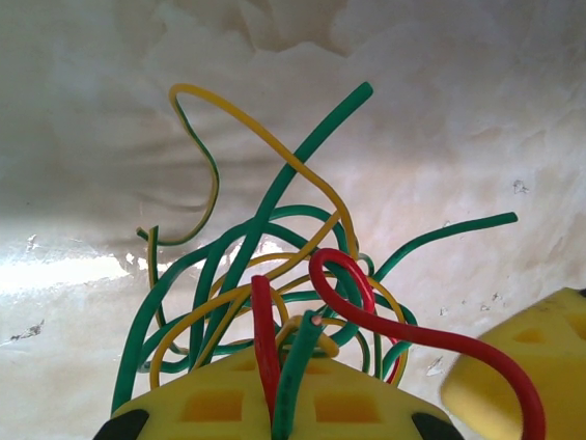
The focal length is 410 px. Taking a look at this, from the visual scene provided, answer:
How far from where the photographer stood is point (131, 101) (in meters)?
0.110

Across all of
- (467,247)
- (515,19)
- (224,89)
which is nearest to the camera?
(224,89)

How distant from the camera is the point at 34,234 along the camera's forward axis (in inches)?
4.34

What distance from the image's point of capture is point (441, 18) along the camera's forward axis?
6.02 inches

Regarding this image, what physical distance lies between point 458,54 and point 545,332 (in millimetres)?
121

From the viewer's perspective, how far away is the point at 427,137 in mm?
172

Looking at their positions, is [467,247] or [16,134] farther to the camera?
[467,247]

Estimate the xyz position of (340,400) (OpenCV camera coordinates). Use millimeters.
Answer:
(8, 32, 73)

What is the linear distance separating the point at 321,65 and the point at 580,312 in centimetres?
10.0

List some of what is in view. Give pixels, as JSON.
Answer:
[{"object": "cables", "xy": [249, 240]}]

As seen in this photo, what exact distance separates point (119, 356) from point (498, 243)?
0.199 meters

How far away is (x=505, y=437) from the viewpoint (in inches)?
3.14

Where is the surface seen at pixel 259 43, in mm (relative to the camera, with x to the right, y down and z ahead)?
(-10, -53, 122)

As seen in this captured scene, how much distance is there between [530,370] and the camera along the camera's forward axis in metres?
0.077

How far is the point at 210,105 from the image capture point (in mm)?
122

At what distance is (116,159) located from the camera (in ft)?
0.374

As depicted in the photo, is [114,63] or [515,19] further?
[515,19]

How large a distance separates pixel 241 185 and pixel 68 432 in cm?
10.6
